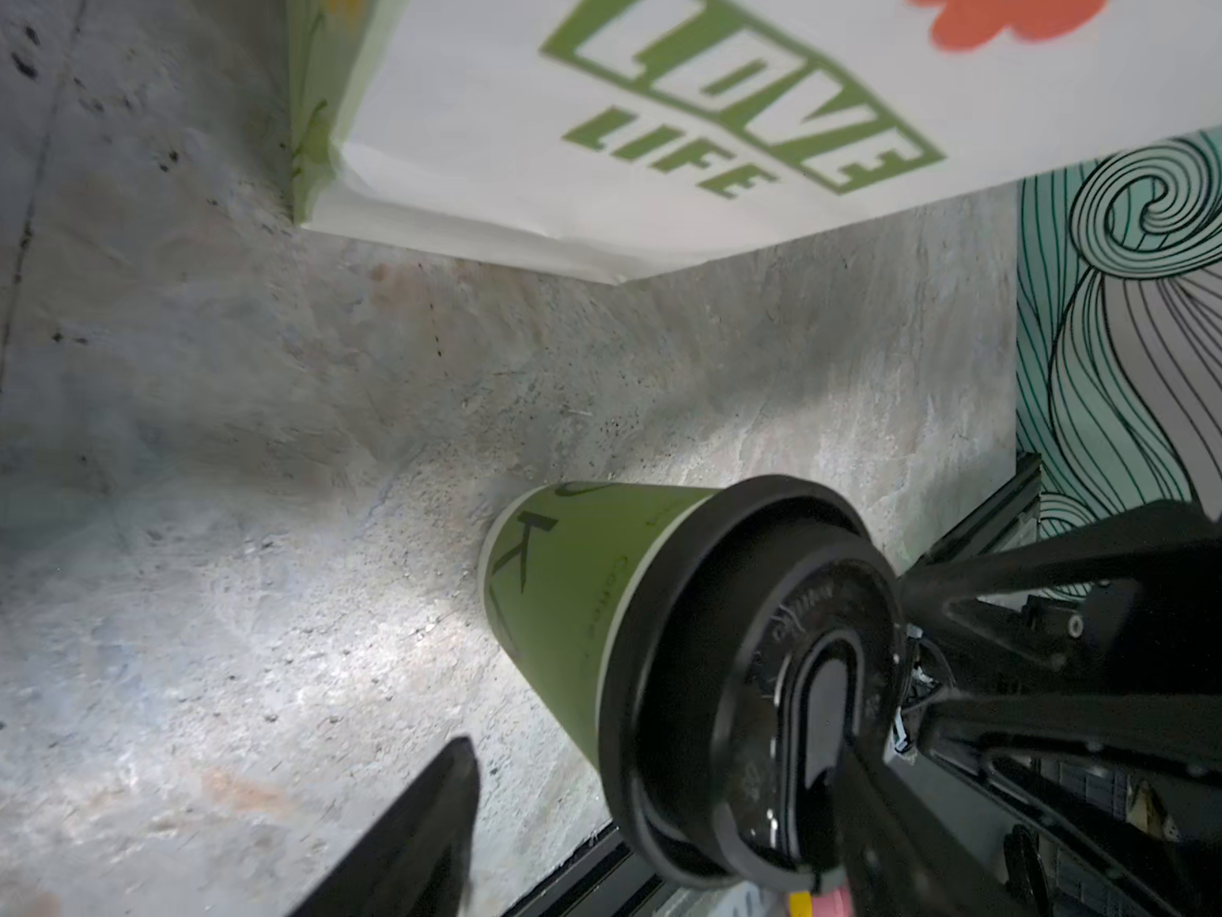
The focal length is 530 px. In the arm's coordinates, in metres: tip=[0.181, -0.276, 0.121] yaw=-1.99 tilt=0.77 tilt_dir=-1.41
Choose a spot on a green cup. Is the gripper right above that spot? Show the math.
Green cup: at (576, 539)
Going straight down, the gripper lands at: (610, 731)
Offset right in the image ≈ 0.016 m (measured parallel to the ground, though from here the point appears left of the landing spot)
Offset up in the image ≈ 0.027 m
Image right, in the arm's axes = (cos(yaw), sin(yaw)) = (cos(-1.99), sin(-1.99)) = (-0.407, -0.913)
Image up, in the arm's axes = (-sin(yaw), cos(yaw)) = (0.913, -0.407)
Move = offset right × image right + offset up × image up = 0.016 × (-0.407, -0.913) + 0.027 × (0.913, -0.407) = (0.018, -0.026) m
New position = tip + move = (0.181, -0.276) + (0.018, -0.026) = (0.199, -0.302) m
Length of the move = √(0.018² + (-0.026)²) = 0.032 m
Lined up (within 0.02 m)? 0.032 ≥ 0.02, so no
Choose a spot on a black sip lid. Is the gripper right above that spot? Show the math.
Black sip lid: at (755, 668)
Going straight down, the gripper lands at: (610, 731)
Offset right in the image ≈ 0.022 m
Offset up in the image ≈ 0.012 m
Image right, in the arm's axes = (cos(yaw), sin(yaw)) = (cos(-1.99), sin(-1.99)) = (-0.407, -0.913)
Image up, in the arm's axes = (-sin(yaw), cos(yaw)) = (0.913, -0.407)
Move = offset right × image right + offset up × image up = 0.022 × (-0.407, -0.913) + 0.012 × (0.913, -0.407) = (0.002, -0.025) m
New position = tip + move = (0.181, -0.276) + (0.002, -0.025) = (0.183, -0.301) m
Length of the move = √(0.002² + (-0.025)²) = 0.025 m
Lined up (within 0.02 m)? 0.025 ≥ 0.02, so no
